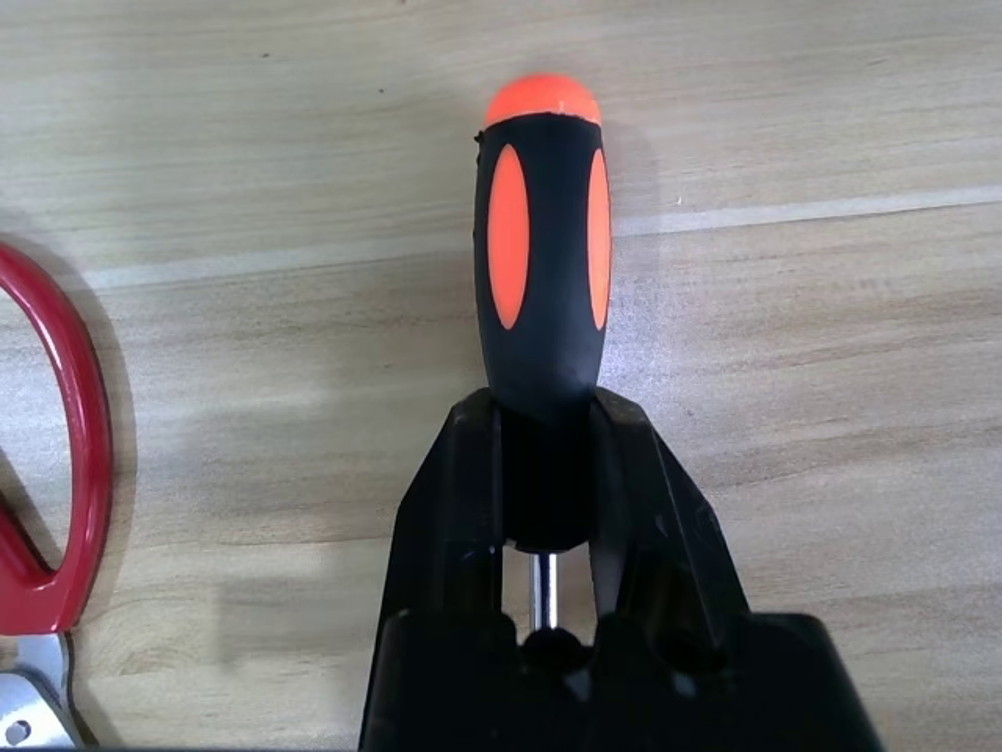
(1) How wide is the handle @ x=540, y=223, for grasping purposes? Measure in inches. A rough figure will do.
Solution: Roughly 1 in
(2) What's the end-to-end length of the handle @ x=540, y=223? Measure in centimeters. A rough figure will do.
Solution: Roughly 6 cm
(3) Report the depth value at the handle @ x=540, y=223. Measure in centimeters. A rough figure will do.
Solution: Roughly 10 cm
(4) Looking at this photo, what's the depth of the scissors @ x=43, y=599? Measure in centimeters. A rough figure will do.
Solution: Roughly 12 cm
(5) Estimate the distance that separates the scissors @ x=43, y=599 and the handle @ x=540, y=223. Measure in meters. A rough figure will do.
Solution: Roughly 0.12 m
